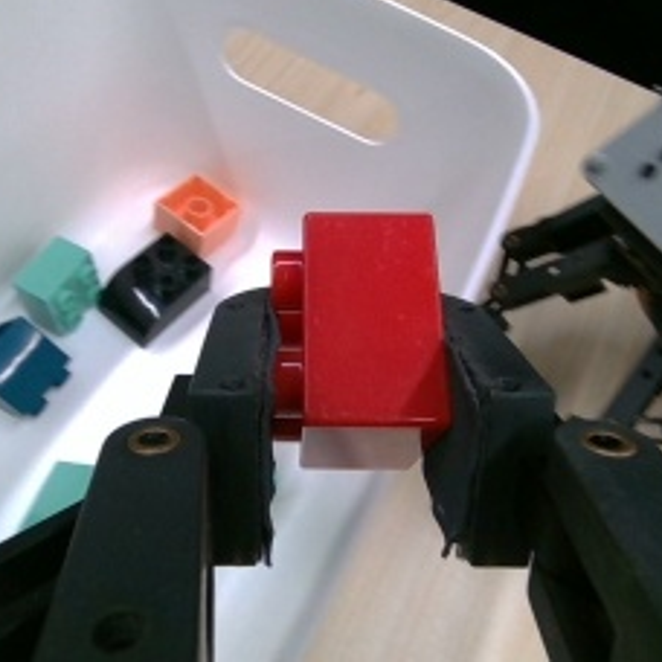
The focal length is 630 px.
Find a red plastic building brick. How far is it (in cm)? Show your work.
Pixel: (195, 210)
Endpoints: (166, 194), (229, 236)
Size in the image = sqrt((229 - 166)^2 + (236 - 194)^2) = 76 px
True size ≈ 3.8 cm
Depth = focal length * true size / size in the image = 630 * 3.8 / 76 = 31.5 cm
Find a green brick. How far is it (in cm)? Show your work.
Pixel: (56, 283)
Endpoints: (34, 259), (85, 310)
Size in the image = sqrt((85 - 34)^2 + (310 - 259)^2) = 72 px
True size ≈ 3.2 cm
Depth = focal length * true size / size in the image = 630 * 3.2 / 72 = 28.0 cm
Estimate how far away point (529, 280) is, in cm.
26.6
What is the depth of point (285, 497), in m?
0.275
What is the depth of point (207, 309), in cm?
31.5
